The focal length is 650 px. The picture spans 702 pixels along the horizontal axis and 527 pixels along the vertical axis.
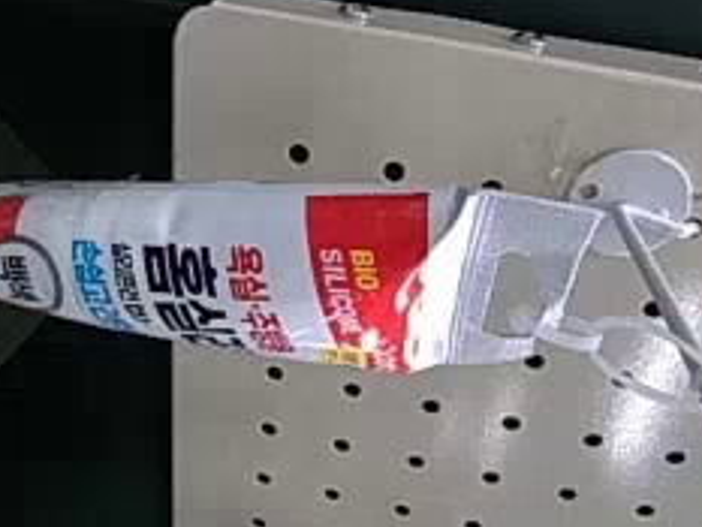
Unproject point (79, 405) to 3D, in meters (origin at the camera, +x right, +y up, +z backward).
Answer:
(-0.120, -0.062, -0.284)

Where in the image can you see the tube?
(230, 269)

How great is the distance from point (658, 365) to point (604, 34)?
0.343 feet

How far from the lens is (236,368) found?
243 mm

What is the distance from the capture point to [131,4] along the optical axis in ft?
0.651

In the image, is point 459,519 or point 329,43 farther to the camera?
point 459,519

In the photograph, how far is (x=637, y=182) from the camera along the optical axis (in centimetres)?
18.2

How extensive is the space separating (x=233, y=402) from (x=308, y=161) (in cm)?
10.6

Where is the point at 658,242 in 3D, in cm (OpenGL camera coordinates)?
(8.8, 0.6, -19.0)

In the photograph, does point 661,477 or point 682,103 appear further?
point 661,477

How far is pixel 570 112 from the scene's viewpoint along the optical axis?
17.8 cm

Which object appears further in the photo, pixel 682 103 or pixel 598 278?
pixel 598 278

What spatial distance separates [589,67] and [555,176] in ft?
0.102

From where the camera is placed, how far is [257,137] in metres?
0.194

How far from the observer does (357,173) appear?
196mm

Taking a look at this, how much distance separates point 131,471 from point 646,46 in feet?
0.889

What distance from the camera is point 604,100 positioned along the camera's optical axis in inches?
6.90

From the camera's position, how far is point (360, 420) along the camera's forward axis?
0.246 metres
